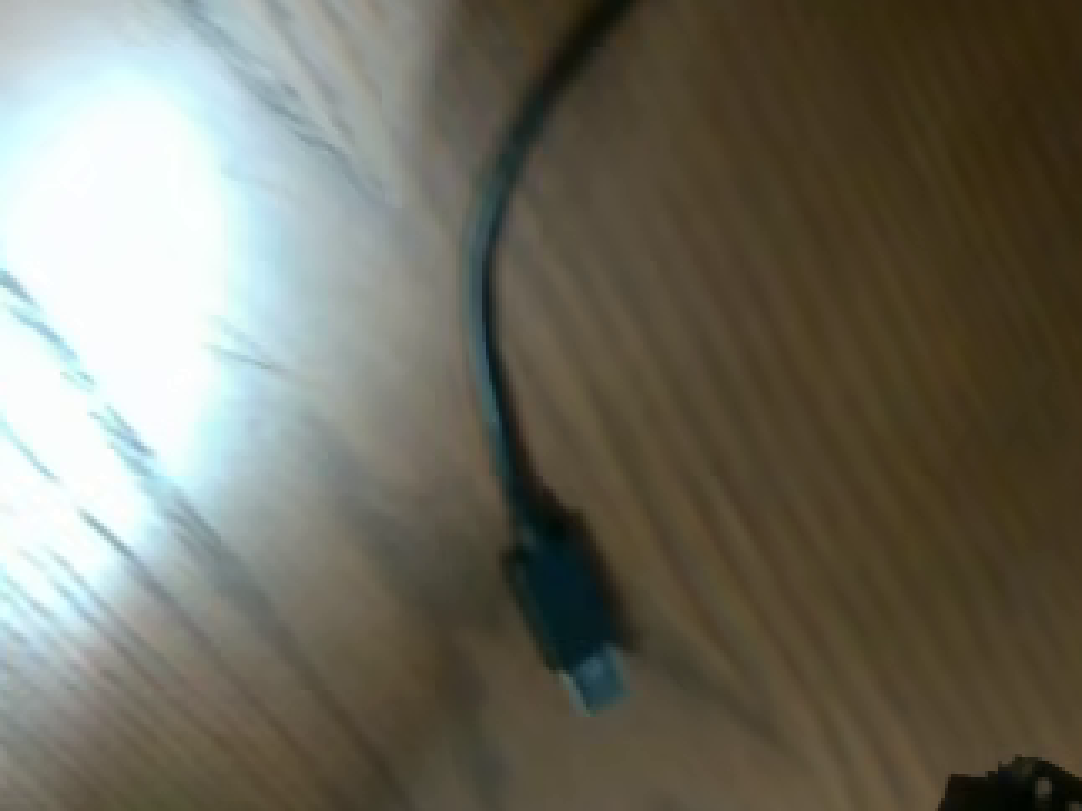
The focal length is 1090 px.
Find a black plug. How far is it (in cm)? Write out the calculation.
Pixel: (557, 574)
Endpoints: (532, 625), (608, 589)
Size in the image = √((608 - 532)² + (625 - 589)²) = 84 px
True size ≈ 1.7 cm
Distance from the camera = focal length · true size / size in the image = 1090 · 1.7 / 84 = 22.1 cm
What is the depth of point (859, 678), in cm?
22.9
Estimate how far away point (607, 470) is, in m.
0.21
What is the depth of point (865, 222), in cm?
18.3
